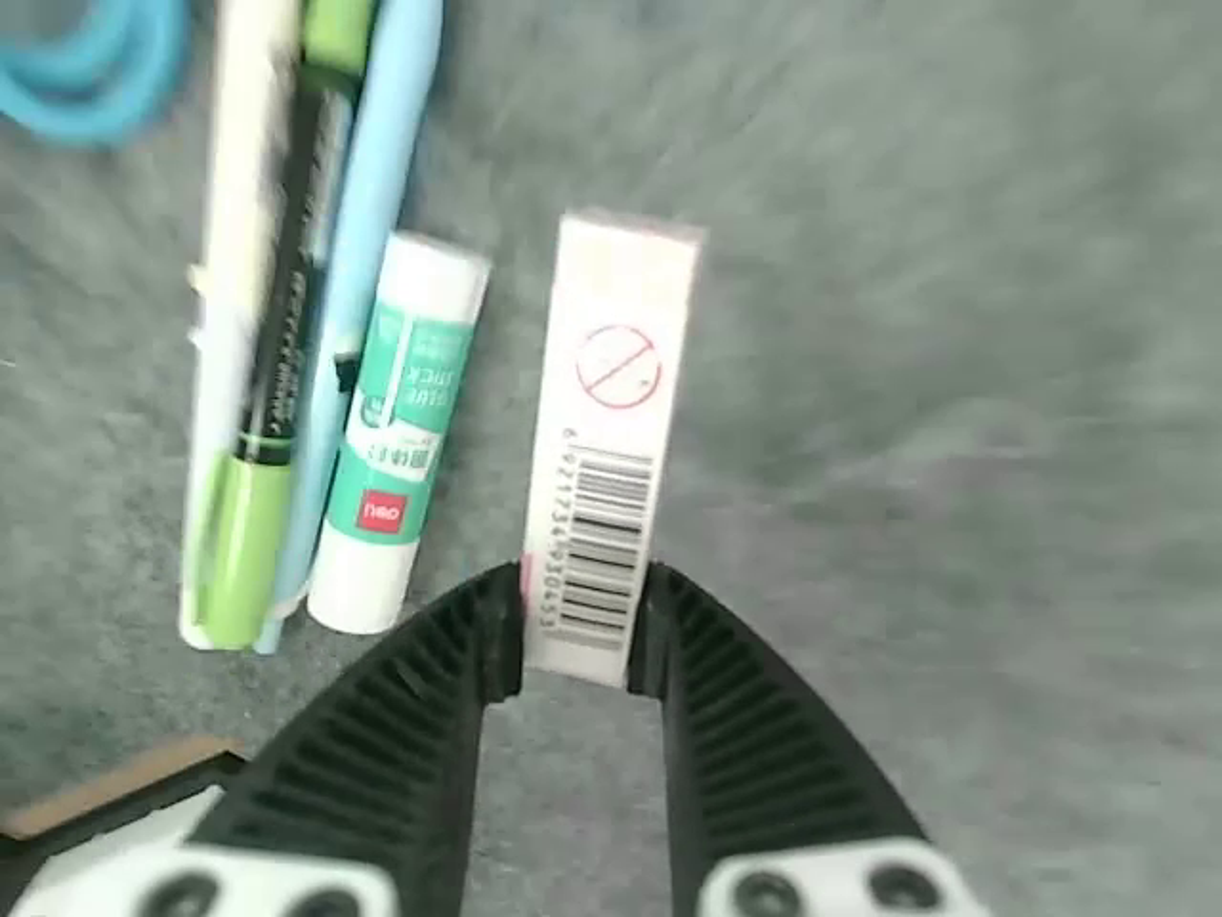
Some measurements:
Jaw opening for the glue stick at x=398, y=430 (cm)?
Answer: 1.9 cm.
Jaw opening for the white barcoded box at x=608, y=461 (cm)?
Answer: 1.8 cm.
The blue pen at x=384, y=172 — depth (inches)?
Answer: 6.7 in.
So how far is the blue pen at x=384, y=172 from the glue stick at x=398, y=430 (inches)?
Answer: 2.0 in.
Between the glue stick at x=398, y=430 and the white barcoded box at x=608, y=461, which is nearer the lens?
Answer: The white barcoded box.
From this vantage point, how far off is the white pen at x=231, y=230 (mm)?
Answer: 168 mm.
